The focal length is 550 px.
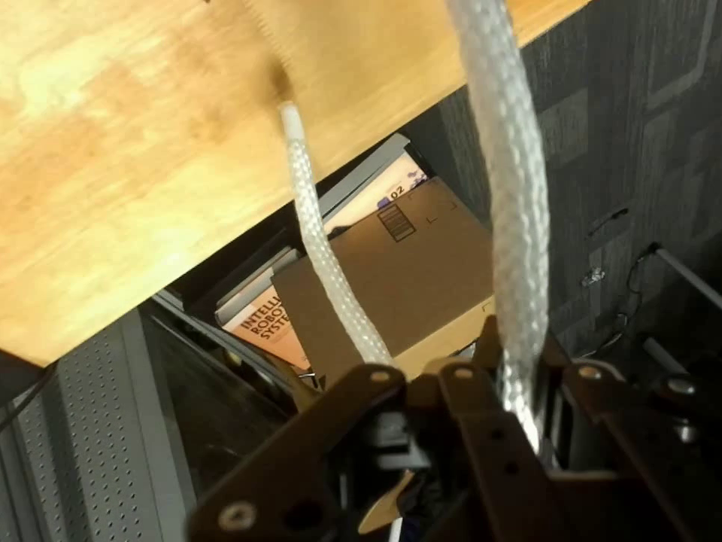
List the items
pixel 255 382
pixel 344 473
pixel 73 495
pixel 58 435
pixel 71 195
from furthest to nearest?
pixel 255 382
pixel 58 435
pixel 73 495
pixel 71 195
pixel 344 473

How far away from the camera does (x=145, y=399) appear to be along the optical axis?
1.21 meters

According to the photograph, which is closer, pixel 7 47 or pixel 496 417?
pixel 496 417

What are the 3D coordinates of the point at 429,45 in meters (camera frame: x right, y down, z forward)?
(0.048, -0.157, 0.382)

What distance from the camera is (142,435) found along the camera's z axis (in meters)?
1.16

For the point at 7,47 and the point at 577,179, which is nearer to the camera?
the point at 7,47

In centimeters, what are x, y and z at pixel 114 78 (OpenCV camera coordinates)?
(-13.6, -10.7, 32.2)

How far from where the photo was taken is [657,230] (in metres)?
2.46

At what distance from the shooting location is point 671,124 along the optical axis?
6.459ft

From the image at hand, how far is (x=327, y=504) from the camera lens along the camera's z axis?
0.303 feet

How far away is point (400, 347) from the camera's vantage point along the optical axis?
2.539 ft

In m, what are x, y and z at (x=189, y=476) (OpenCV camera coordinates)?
(-0.329, 0.400, 1.105)

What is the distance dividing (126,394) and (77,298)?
3.001 feet

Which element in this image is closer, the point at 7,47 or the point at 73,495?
the point at 7,47

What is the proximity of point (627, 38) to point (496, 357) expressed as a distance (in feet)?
5.91

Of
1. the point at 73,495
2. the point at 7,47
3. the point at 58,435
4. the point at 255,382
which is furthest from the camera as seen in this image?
the point at 255,382

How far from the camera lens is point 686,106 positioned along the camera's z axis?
193.3cm

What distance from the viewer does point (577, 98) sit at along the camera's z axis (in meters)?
1.69

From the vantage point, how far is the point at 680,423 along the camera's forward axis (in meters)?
0.10

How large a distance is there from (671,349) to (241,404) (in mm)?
3125

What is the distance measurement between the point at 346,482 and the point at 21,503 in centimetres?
120.6

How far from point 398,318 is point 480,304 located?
0.12 meters

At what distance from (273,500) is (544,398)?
8.6 cm
